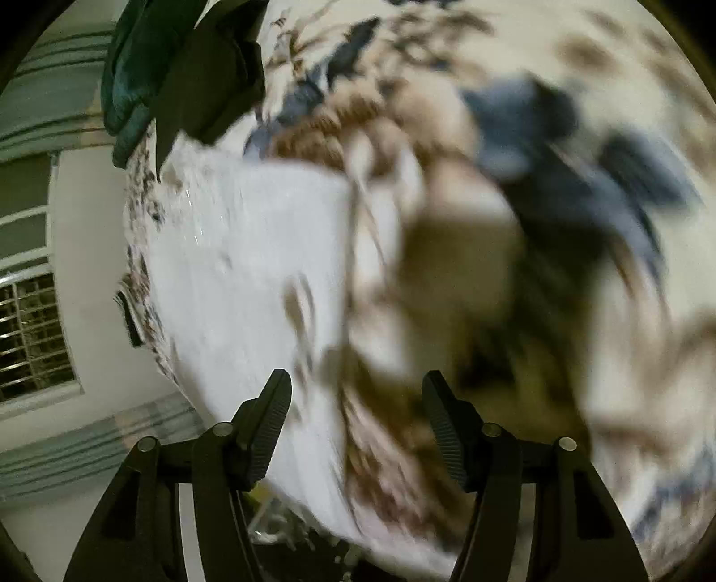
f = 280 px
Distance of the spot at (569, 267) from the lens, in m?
about 0.099 m
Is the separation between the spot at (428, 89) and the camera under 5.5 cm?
no
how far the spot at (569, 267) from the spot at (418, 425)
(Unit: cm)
about 13.1 cm
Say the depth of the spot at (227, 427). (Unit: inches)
about 2.9 in
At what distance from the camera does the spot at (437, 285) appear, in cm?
about 14.3 cm
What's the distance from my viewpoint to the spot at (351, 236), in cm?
about 17.3 cm
